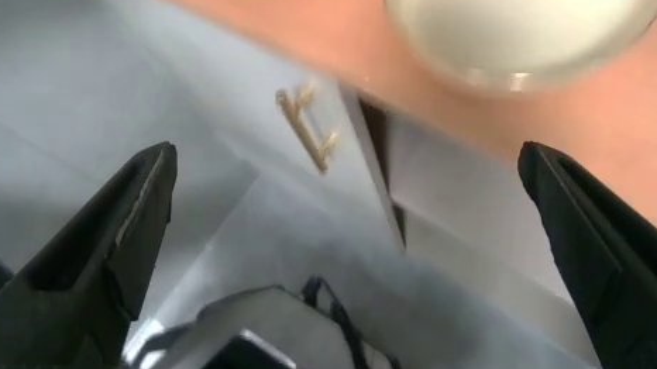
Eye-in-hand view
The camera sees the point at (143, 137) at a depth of 77.5 centimeters.
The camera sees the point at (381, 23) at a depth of 31.0 centimeters.
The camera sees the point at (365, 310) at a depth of 100.4 centimeters.
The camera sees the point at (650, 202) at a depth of 22.8 centimeters.
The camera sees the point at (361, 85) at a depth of 29.2 centimeters.
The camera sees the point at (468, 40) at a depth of 28.8 centimeters.
